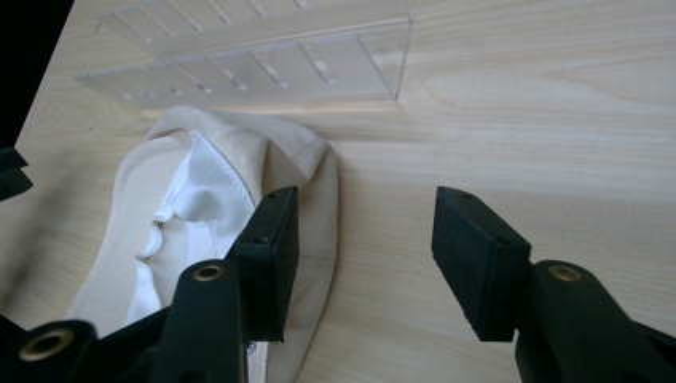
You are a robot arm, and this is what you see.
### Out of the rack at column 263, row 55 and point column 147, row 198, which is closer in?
The rack at column 263, row 55.

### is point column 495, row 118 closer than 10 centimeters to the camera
No.

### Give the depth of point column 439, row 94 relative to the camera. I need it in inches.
Approximately 8.7 inches.

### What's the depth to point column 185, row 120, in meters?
Approximately 0.237 meters.

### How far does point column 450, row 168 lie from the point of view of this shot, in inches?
Approximately 8.1 inches.

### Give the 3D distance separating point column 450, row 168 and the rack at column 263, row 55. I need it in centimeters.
Approximately 13.9 centimeters.

